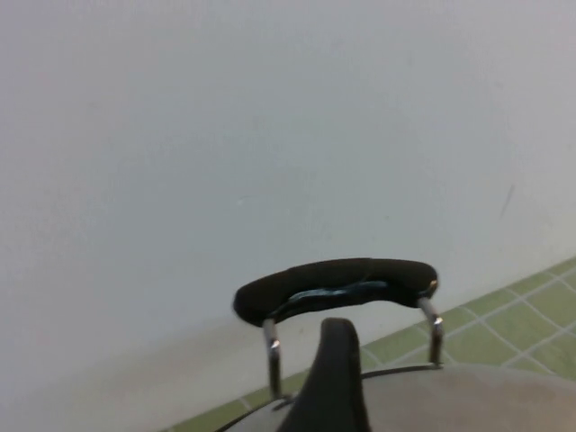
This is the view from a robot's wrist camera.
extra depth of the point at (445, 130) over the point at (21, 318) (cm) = 9.9
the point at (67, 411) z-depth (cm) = 30.1
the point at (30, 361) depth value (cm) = 27.8
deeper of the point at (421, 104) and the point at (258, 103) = point at (421, 104)
